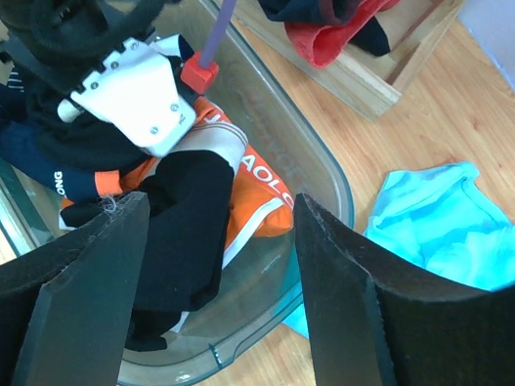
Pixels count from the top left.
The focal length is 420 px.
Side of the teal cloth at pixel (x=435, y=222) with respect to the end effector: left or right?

right

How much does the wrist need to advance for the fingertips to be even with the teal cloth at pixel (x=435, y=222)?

14.3cm

